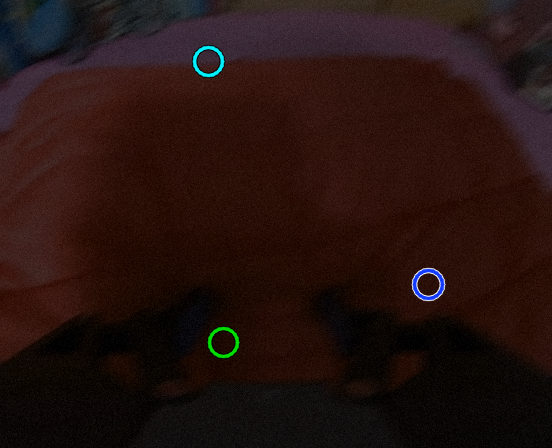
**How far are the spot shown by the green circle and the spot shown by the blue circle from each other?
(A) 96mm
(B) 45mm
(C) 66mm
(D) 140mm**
A

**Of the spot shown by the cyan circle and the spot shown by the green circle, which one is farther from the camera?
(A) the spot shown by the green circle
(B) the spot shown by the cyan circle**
B

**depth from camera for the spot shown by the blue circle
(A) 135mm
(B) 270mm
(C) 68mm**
A

